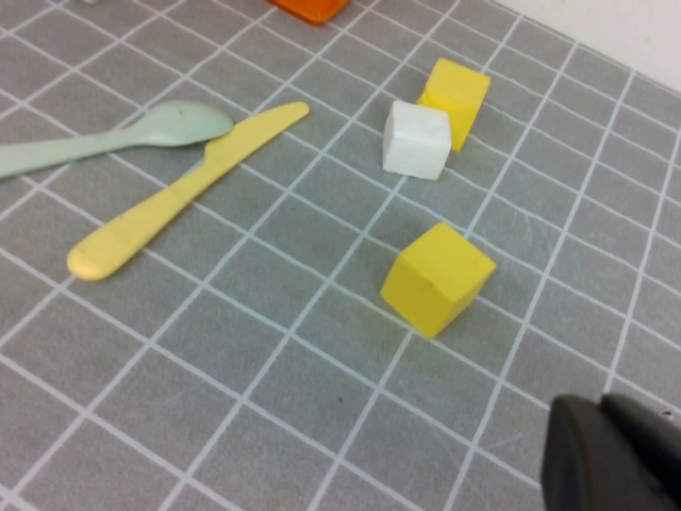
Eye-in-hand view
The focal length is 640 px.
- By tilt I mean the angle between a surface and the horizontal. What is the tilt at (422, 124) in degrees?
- ~3 deg.
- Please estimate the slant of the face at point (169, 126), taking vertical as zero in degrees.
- ~75 deg.
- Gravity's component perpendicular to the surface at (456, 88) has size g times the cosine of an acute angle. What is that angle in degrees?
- ~4 deg.
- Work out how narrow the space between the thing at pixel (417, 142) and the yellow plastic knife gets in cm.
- ~4.9 cm.
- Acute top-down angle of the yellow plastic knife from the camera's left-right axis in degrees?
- ~58 deg.
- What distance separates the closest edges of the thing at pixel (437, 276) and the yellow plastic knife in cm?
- ~10.4 cm.
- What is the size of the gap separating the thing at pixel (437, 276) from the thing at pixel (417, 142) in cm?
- ~6.7 cm.
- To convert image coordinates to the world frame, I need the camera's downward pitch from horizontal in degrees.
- ~51 deg.
